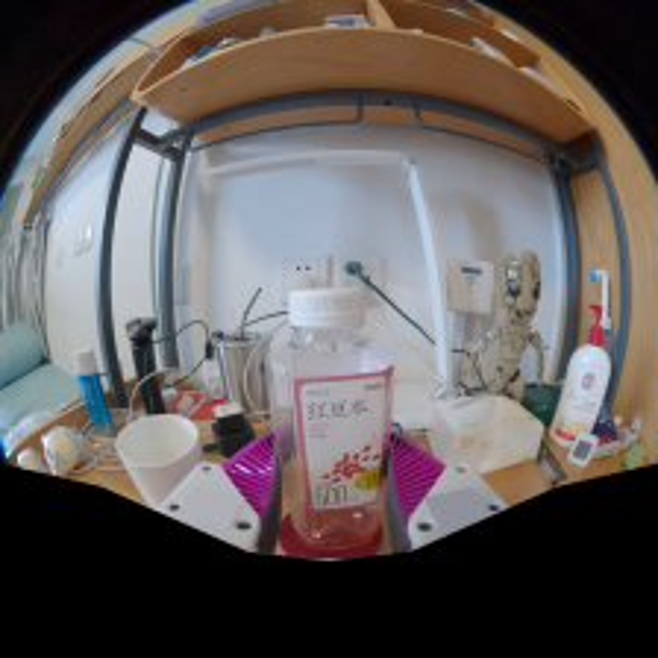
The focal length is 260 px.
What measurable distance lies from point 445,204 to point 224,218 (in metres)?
0.40

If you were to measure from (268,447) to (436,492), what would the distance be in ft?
0.27

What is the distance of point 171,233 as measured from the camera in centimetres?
41.0

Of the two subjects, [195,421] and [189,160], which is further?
[189,160]

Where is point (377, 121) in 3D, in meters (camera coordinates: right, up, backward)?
(0.086, 0.372, -0.344)

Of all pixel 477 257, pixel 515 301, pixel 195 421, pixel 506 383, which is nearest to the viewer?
pixel 515 301

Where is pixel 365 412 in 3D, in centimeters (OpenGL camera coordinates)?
(1.5, -3.5, -10.3)

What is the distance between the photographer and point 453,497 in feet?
0.23

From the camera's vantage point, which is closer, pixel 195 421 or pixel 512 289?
pixel 512 289

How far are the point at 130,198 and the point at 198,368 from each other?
0.51 m

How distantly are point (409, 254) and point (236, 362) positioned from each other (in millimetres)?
317

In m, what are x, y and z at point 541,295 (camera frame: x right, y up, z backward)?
(0.427, 0.066, -0.378)

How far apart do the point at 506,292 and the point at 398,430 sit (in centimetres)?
21.8

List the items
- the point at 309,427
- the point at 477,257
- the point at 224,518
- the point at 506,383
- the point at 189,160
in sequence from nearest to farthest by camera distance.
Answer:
the point at 224,518 < the point at 309,427 < the point at 506,383 < the point at 477,257 < the point at 189,160

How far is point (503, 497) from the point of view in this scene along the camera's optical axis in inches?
6.47

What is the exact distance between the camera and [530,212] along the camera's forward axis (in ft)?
1.16

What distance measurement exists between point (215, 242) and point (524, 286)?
19.98 inches

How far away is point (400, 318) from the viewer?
422 millimetres

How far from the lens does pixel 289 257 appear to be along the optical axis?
42.6 centimetres

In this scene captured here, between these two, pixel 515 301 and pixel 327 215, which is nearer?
pixel 515 301

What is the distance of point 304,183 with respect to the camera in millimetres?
402

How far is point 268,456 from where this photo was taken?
0.370ft

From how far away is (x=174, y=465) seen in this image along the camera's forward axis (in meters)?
0.13
